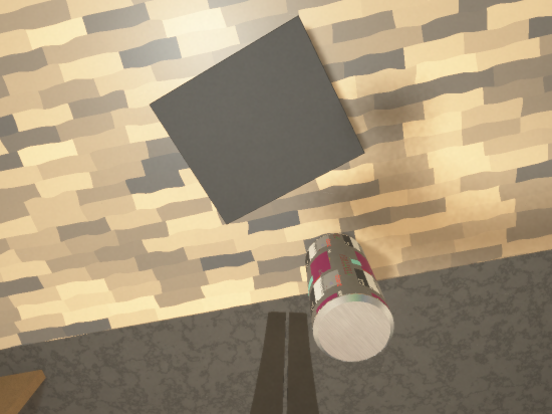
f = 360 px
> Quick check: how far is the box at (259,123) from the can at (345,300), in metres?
0.160 metres
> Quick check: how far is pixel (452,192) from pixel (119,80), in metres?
0.352 metres
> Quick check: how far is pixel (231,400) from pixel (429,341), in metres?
0.822 metres
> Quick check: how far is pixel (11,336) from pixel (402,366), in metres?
1.363 metres
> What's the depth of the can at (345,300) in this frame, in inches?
11.2 inches
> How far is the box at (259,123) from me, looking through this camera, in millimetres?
303 millimetres
